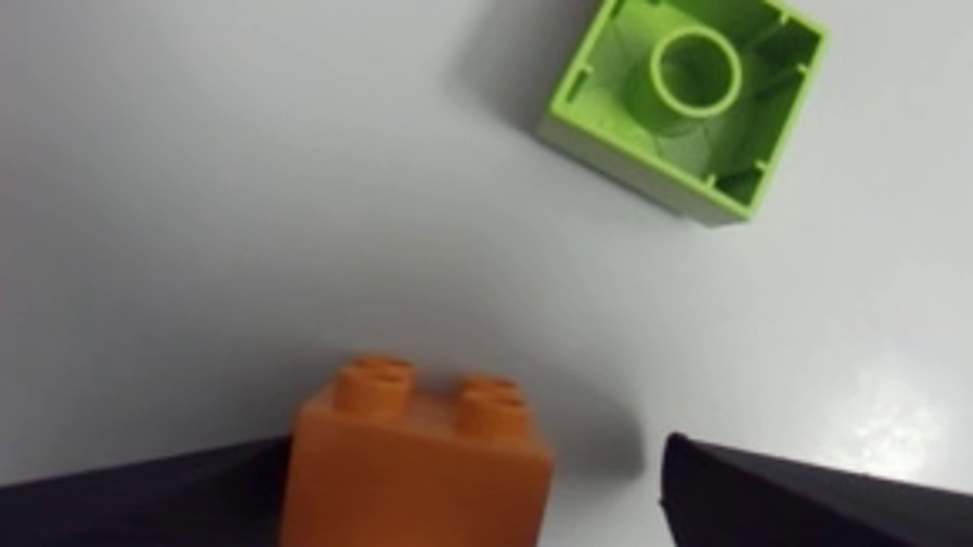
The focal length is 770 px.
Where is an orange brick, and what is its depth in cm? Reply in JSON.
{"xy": [424, 468], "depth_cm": 8.8}
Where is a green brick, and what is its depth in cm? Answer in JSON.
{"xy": [699, 139], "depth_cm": 11.3}
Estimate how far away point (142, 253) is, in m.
0.118
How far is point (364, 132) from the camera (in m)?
0.120
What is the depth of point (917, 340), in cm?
12.3
